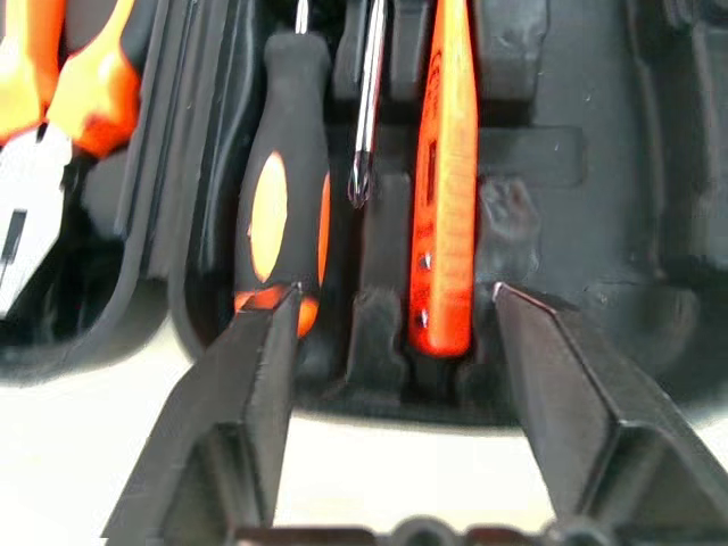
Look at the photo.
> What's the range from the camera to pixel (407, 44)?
5.1 in
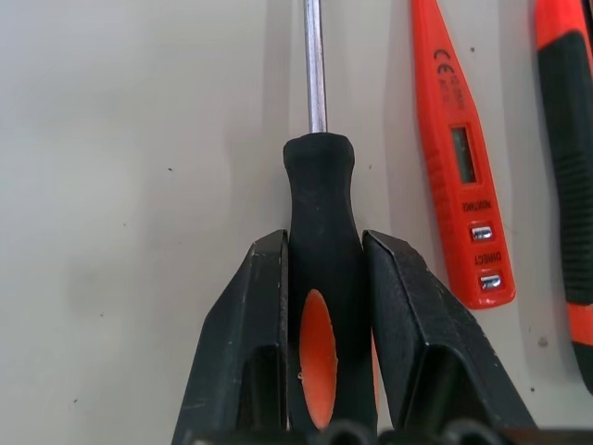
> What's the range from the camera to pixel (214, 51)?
4.3 in
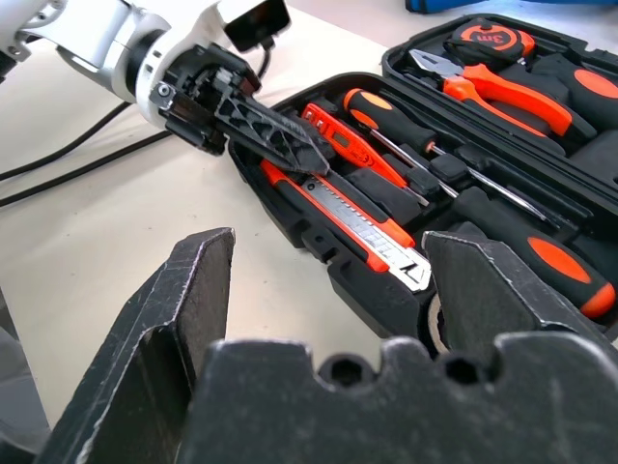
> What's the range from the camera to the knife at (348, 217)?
8.4 in
